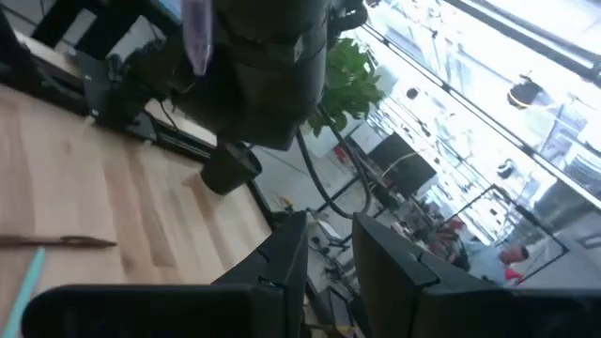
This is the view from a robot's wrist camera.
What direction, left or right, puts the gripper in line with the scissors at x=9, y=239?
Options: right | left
left
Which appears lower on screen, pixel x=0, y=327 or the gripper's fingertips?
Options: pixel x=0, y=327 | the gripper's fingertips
pixel x=0, y=327
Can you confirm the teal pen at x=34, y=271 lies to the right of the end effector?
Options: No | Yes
No
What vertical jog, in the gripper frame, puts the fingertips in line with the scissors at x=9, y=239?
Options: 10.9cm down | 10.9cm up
10.9cm down
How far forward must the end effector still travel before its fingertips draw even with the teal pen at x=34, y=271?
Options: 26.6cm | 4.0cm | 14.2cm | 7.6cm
14.2cm
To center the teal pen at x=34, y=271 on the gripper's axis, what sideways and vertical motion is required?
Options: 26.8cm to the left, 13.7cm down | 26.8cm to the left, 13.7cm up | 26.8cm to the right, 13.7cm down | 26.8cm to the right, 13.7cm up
26.8cm to the left, 13.7cm down
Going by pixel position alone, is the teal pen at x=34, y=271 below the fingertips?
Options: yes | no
yes
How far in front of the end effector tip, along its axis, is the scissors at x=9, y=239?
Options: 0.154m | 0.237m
0.154m
